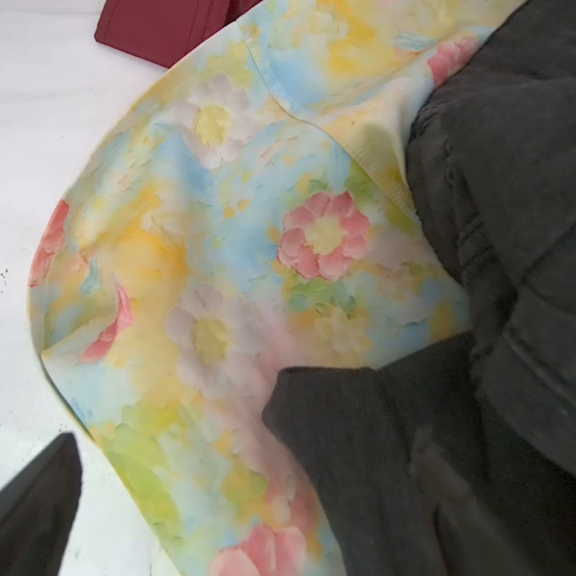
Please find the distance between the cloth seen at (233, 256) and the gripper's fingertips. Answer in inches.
4.9 in in a straight line.

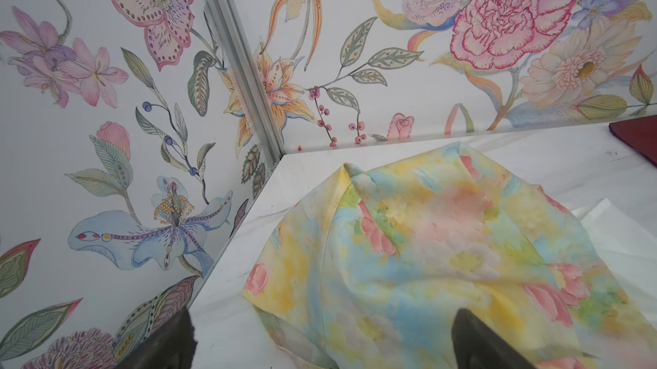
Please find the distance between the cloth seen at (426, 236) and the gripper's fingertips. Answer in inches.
6.3 in in a straight line.

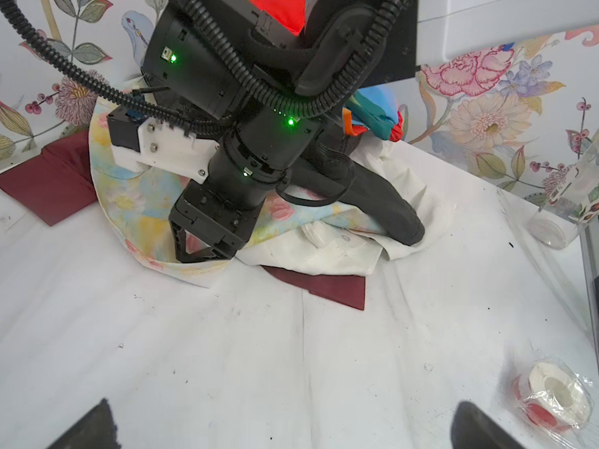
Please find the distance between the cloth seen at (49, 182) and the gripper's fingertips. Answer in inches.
17.1 in in a straight line.

